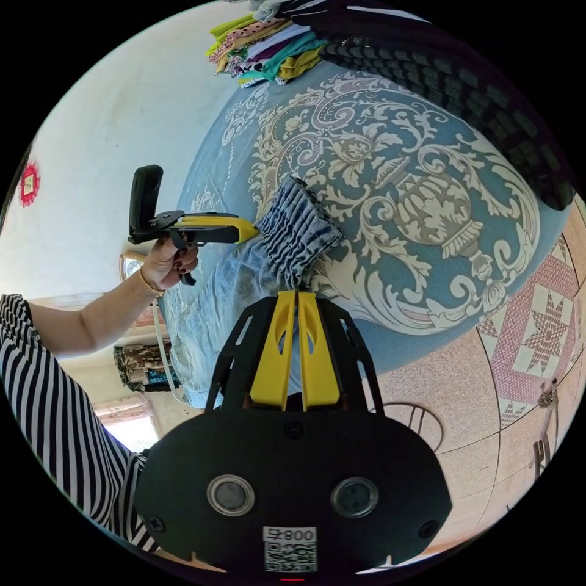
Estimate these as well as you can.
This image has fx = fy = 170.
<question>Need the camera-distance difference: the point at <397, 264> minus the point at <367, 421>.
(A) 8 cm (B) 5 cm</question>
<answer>(B)</answer>
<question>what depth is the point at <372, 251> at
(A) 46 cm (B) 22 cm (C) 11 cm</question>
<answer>(C)</answer>
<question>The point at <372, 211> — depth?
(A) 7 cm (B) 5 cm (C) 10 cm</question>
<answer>(C)</answer>
